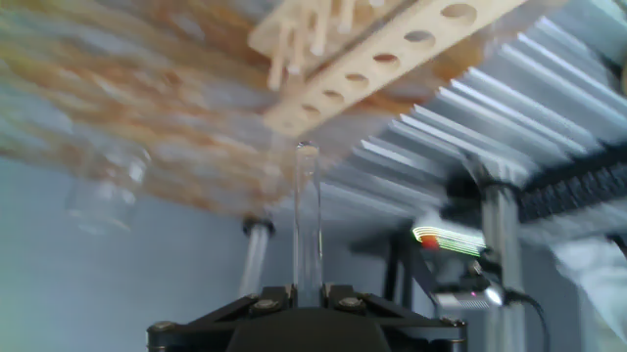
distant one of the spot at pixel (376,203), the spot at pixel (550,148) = The spot at pixel (376,203)
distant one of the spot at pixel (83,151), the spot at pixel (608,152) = The spot at pixel (83,151)
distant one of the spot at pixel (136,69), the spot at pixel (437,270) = The spot at pixel (437,270)
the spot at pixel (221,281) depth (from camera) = 1.01 m
